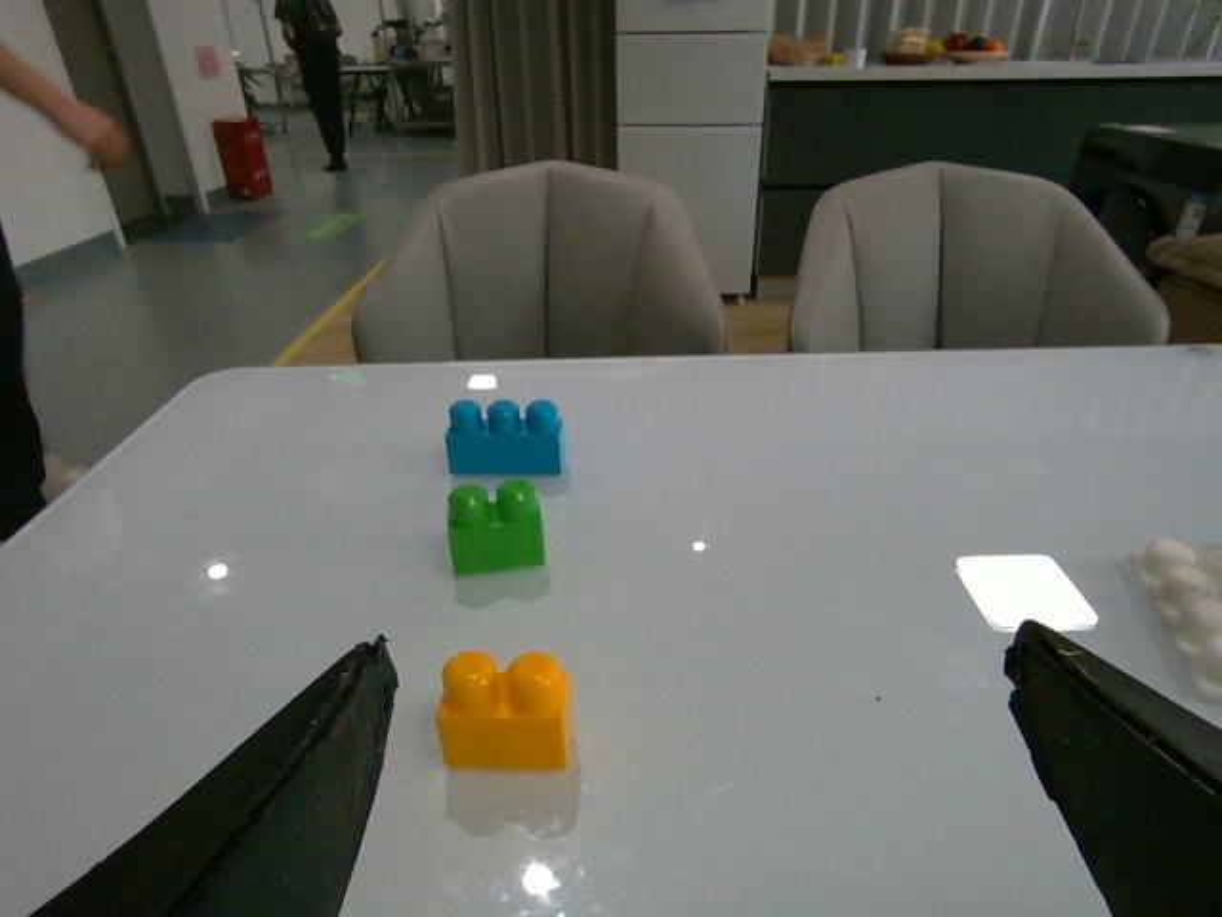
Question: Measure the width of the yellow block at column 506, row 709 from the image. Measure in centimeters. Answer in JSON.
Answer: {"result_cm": 6.4}

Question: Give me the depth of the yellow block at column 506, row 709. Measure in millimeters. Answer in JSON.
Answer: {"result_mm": 368}

